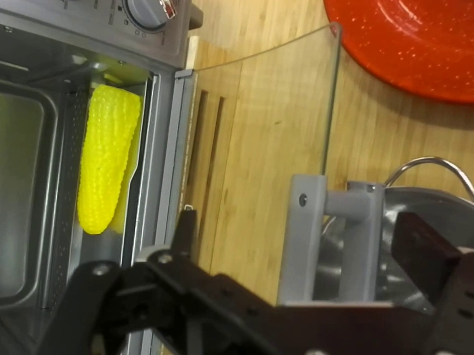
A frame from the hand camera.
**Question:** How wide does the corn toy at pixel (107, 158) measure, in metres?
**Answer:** 0.048 m.

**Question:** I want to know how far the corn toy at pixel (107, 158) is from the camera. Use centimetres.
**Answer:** 36.7 cm.

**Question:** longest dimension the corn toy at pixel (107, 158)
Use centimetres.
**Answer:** 15.8 cm.

